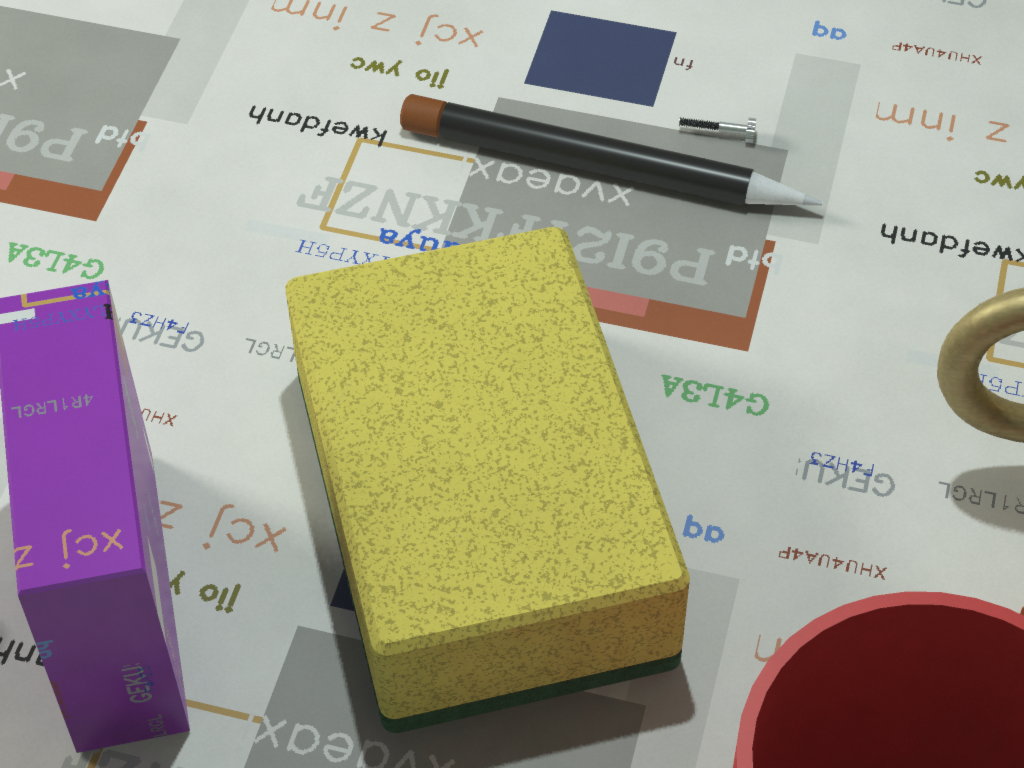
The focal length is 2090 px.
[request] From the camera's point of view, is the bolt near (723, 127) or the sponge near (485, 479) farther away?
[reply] the bolt
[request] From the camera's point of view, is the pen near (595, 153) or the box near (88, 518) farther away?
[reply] the pen
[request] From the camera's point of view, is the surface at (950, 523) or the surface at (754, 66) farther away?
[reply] the surface at (754, 66)
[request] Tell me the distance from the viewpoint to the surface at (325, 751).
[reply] 0.49 m
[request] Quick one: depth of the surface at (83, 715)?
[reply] 0.48 m
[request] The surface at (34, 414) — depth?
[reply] 0.46 m
